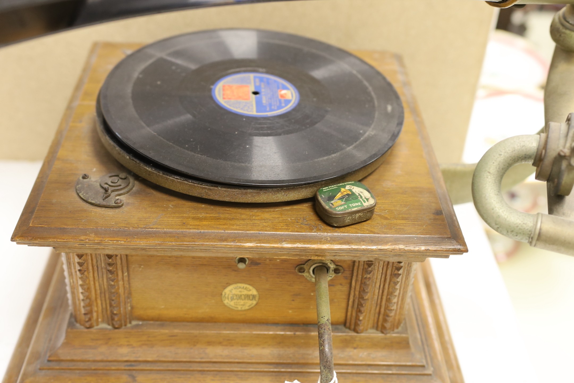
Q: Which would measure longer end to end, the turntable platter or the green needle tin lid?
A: the turntable platter
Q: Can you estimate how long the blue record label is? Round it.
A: 7cm
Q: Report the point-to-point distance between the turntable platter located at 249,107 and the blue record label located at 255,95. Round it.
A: 2cm
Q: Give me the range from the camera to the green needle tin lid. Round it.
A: 65cm
